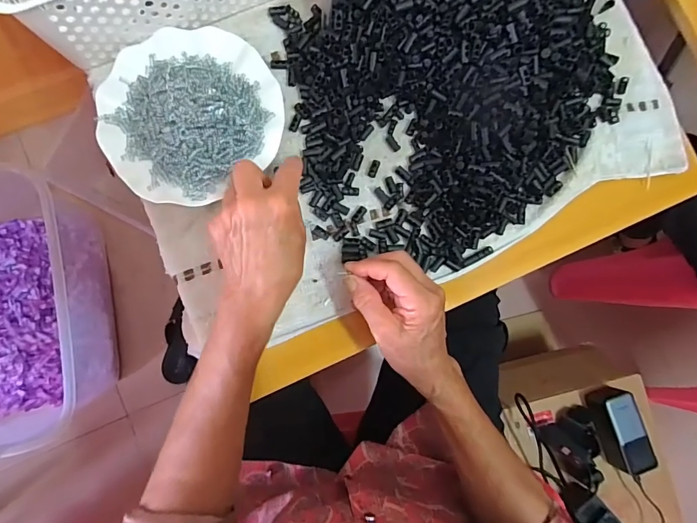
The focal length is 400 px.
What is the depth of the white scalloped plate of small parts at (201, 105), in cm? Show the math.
Endpoints: (97, 116), (285, 116)
Physical span ≈ 19.0 cm
Span in the image = 285 − 97 = 188 px
Distance from the camera = focal length × physical span ÷ span in the image = 400 × 19.0 ÷ 188 = 40.4 cm
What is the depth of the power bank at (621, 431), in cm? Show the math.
Endpoints: (604, 386), (636, 476)
Physical span ≈ 16.5 cm
Span in the image = √((636 − 604)² + (476 − 386)²) = 96 px
Distance from the camera = focal length × physical span ÷ span in the image = 400 × 16.5 ÷ 96 = 68.8 cm
